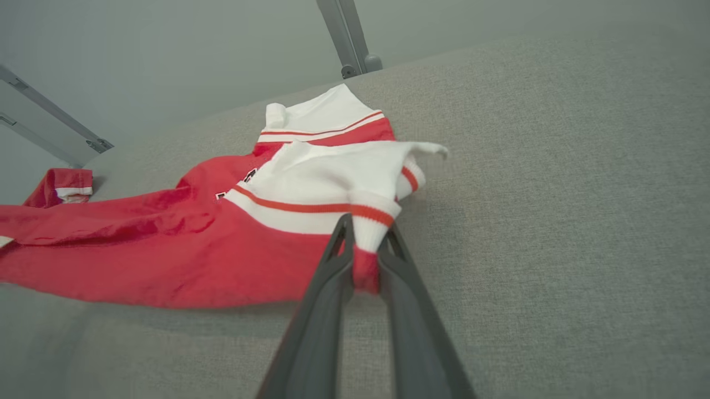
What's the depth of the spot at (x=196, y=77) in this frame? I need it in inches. 27 inches
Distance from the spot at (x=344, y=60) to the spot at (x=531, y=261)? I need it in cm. 60 centimeters
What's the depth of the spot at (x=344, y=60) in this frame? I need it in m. 0.64 meters
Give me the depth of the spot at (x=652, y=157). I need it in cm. 21 centimeters
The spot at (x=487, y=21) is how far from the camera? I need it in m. 0.54 meters
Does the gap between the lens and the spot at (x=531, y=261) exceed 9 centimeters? yes
